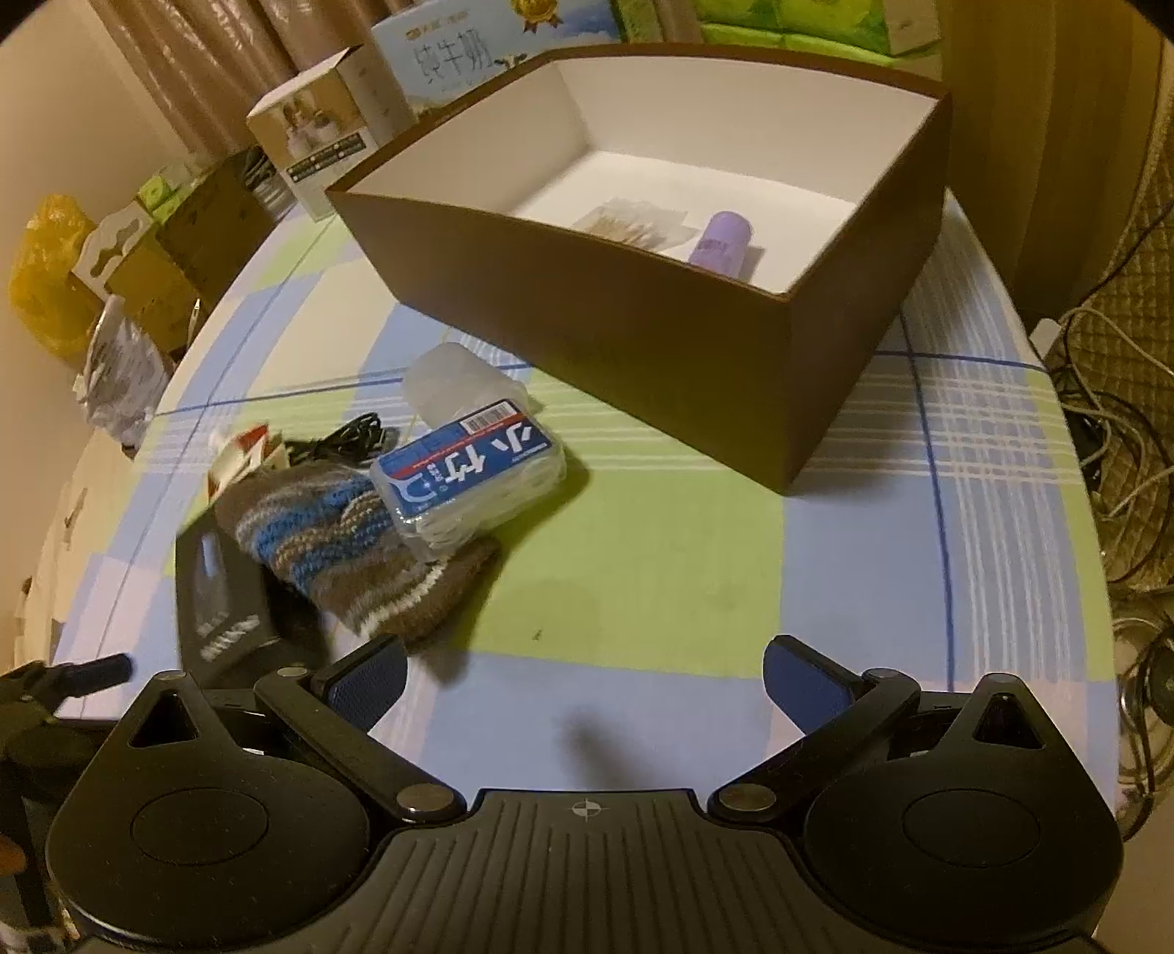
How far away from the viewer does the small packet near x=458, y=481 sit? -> Approximately 24.3 centimetres.
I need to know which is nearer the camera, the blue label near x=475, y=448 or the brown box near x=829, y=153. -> The blue label.
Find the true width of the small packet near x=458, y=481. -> Approximately 8.2 centimetres.
